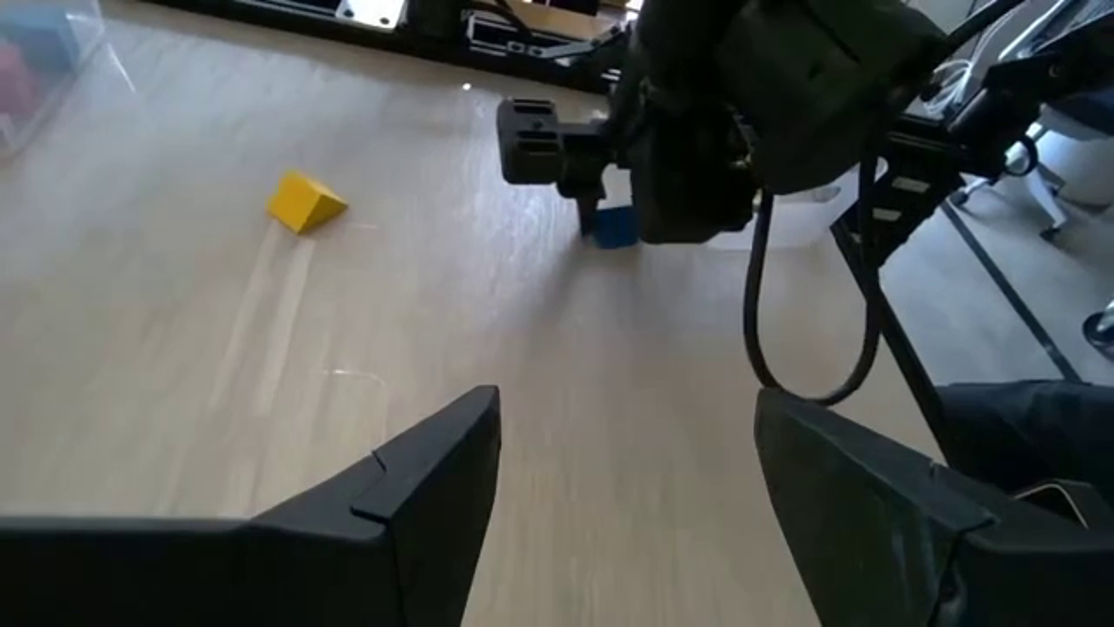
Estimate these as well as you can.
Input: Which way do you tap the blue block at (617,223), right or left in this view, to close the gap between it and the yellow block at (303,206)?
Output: left
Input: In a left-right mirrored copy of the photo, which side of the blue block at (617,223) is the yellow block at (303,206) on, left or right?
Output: right
